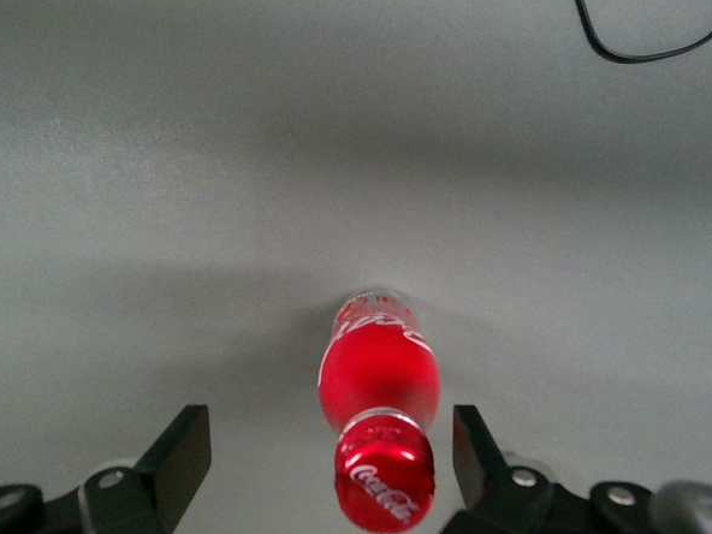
- Compute the depth of the spot at <619, 254> in camera coordinates. Roughly is fine.
- 0.29 m.
- Give the pixel coordinates of the coke bottle.
- <378, 433>
- Could you check if the spot at <613, 249> is closer to the camera than 0.73 m? Reply YES or NO.
- YES.
